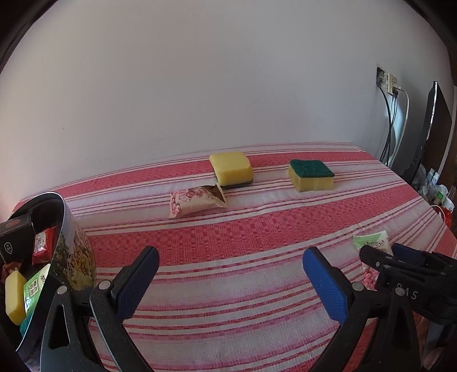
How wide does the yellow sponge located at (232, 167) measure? 5.3 centimetres
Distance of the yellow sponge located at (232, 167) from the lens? 25.0 centimetres
